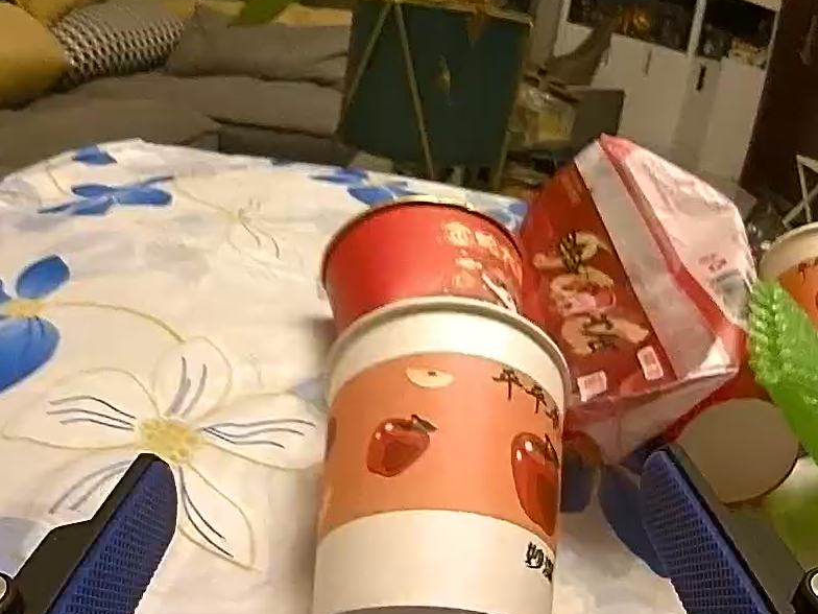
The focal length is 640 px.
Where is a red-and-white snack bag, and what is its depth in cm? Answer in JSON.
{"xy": [640, 263], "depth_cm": 23.8}
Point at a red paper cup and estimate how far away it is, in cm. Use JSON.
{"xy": [408, 250], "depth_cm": 22.0}
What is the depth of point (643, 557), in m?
0.183
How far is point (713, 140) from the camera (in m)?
3.938
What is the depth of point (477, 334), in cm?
15.5
